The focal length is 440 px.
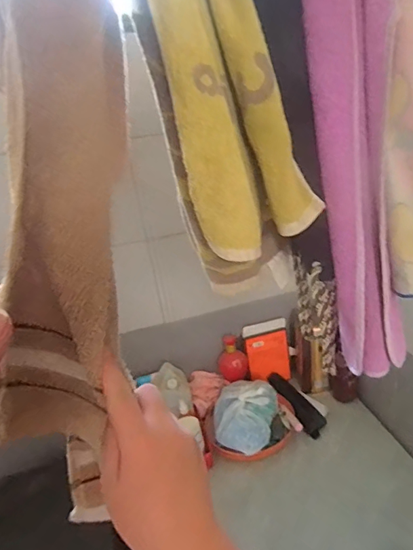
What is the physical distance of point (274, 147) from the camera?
40.5cm

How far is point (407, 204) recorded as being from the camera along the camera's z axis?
0.43 meters

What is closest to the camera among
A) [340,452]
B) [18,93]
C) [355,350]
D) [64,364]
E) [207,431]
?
[18,93]

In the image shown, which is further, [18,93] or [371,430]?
[371,430]

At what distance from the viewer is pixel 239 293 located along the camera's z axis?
151.9cm

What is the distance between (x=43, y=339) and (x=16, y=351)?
0.064 ft

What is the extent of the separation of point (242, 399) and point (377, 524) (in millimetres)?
503

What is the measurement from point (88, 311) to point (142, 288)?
113.7 centimetres

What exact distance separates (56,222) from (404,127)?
336 millimetres

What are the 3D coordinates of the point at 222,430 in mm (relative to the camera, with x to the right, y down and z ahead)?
(53, 476, 1335)

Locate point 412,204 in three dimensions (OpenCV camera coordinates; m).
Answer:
(0.214, -0.073, 0.431)

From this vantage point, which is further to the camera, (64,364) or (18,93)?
(64,364)

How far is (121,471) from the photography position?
32.3 cm

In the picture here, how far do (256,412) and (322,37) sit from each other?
119.1cm

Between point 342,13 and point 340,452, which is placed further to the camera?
point 340,452

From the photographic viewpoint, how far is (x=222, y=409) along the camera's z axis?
4.536 ft

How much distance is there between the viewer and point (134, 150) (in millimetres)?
1222

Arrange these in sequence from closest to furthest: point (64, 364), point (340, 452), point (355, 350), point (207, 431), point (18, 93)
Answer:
point (18, 93)
point (64, 364)
point (355, 350)
point (340, 452)
point (207, 431)

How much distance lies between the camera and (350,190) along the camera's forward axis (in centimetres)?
41.9

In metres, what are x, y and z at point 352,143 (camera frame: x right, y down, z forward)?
(0.141, -0.125, 0.405)

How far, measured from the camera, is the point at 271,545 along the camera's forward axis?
1093 millimetres

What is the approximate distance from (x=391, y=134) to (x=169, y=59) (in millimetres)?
229

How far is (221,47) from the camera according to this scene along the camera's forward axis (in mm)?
382
